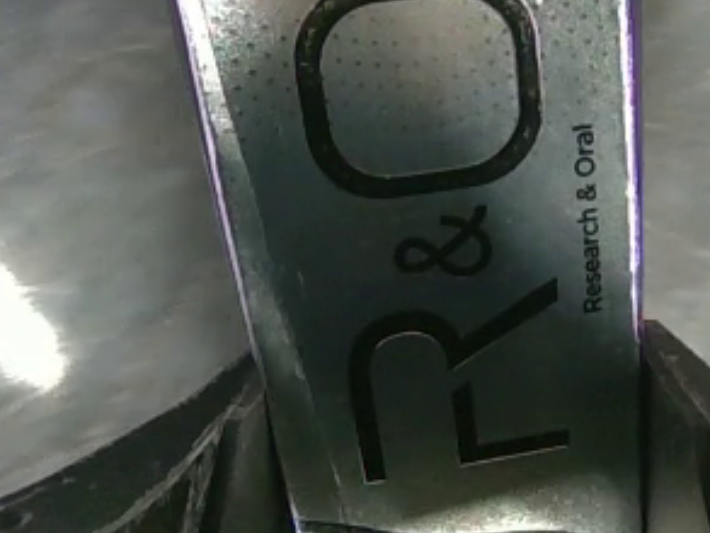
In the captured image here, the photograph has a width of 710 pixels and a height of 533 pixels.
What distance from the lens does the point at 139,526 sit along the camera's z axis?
0.08m

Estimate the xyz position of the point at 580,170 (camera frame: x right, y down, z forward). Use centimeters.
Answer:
(2.5, -1.1, 10.5)

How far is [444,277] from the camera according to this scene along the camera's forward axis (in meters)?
0.11

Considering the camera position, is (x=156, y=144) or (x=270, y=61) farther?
(x=156, y=144)

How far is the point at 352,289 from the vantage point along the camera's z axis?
0.11 metres

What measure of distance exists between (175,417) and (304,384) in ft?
0.05

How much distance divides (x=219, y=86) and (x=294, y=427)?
36 millimetres

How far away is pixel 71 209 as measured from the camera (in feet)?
0.63

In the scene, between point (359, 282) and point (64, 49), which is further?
point (64, 49)

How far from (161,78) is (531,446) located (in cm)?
11.0

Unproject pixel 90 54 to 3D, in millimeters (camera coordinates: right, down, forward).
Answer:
(-50, -41, 187)

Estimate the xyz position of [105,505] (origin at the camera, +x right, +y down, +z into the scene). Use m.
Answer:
(-0.020, 0.020, 0.083)

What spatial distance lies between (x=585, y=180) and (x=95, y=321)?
121mm

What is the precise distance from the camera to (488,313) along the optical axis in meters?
0.11

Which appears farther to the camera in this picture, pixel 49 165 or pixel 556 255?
pixel 49 165

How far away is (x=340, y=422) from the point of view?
4.58 inches

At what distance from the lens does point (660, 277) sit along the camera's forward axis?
0.706 ft

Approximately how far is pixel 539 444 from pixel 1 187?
12.0cm

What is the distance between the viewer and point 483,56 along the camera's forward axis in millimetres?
99

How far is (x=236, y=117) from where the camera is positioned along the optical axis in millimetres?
101
